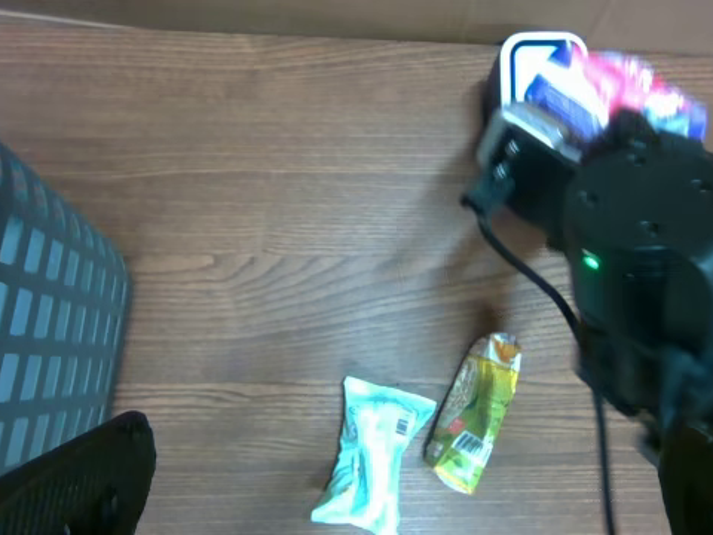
delta depth the point at x=208, y=225 vs the point at x=694, y=296 (centimetres)?
Answer:
Around 34.1 cm.
delta depth the point at x=314, y=55 vs the point at x=550, y=381 (centimetres)?
Answer:
Around 7.9 cm.
So how far away from us is the point at x=113, y=196 in this picture (centimetres)?
Answer:
Around 50.6 cm.
Distance of the point at x=314, y=55 relative to the point at x=208, y=225 (centimetres)?
Answer:
Around 22.2 cm.
I'd like the distance from the camera to the point at x=483, y=443. (Unit: centimetres)
Answer:
Around 39.2 cm.
I want to know how far the point at x=113, y=196 is from the point at x=483, y=443. (Unit: centimetres)
Answer:
Around 42.6 cm.
Depth estimate for the point at x=566, y=485, please. (Unit: centimetres)
Answer:
Around 44.2 cm.
